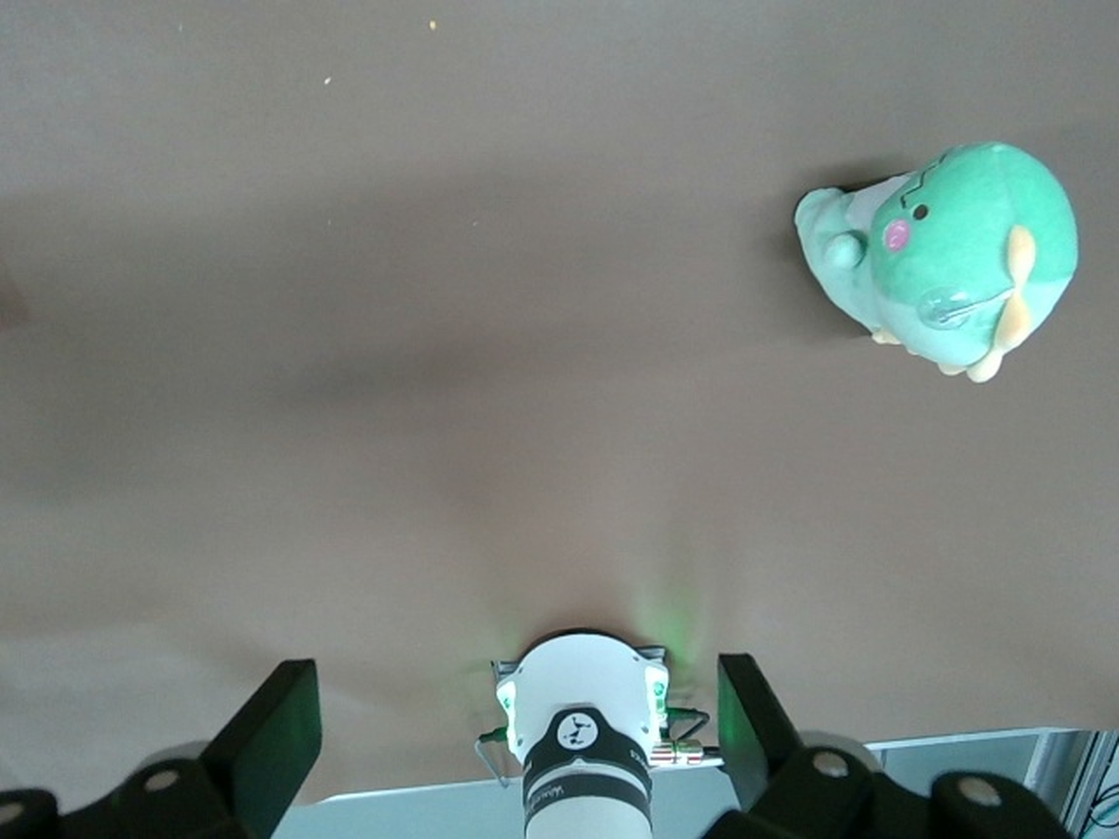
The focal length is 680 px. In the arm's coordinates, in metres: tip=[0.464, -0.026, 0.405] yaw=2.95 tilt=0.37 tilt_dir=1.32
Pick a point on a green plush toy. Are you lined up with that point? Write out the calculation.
Green plush toy: pixel (950, 257)
Where the gripper would land: (553, 256)
Gap right in the picture ≈ 0.216 m
Gap up in the picture ≈ 0.039 m
Picture right, in the arm's axes = (cos(yaw), sin(yaw)) = (cos(2.95), sin(2.95)) = (-0.982, 0.190)
Picture up, in the arm's axes = (-sin(yaw), cos(yaw)) = (-0.190, -0.982)
Move = gap right × picture right + gap up × picture up = 0.216 × (-0.982, 0.190) + 0.039 × (-0.190, -0.982) = (-0.220, 0.003) m
Goal = tip + move = (0.464, -0.026) + (-0.220, 0.003) = (0.244, -0.023) m
Distance to move = √((-0.220)² + 0.003²) = 0.220 m
Lined up (within 0.02 m)? 0.220 ≥ 0.02, so no
